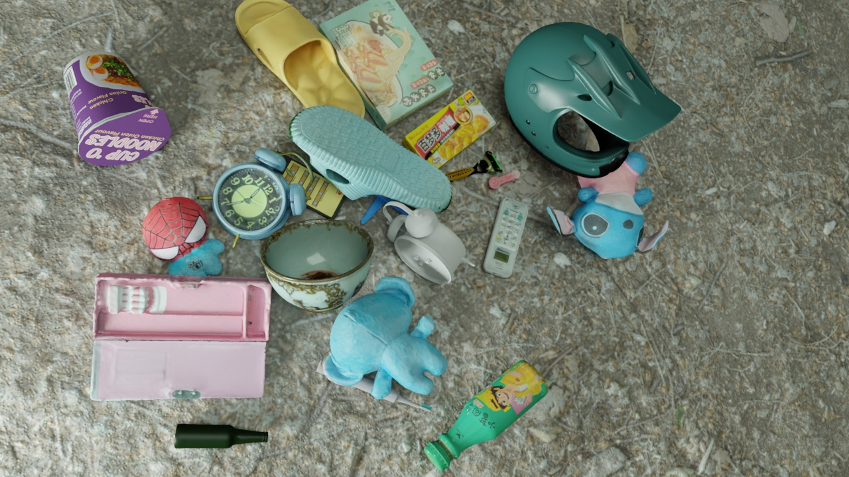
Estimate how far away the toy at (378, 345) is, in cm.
89.6
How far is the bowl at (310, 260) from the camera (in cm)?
88.1
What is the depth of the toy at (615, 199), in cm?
104.3
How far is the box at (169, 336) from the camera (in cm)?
85.5
